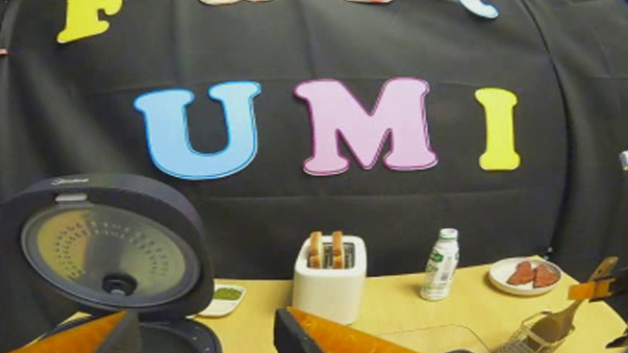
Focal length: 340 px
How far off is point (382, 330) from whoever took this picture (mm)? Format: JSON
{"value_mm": 602}
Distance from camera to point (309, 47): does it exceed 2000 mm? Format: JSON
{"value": false}
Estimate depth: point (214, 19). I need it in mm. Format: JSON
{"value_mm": 808}
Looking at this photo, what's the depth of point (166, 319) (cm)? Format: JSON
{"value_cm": 36}
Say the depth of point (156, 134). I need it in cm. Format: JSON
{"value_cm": 80}
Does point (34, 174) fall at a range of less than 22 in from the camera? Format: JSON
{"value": false}
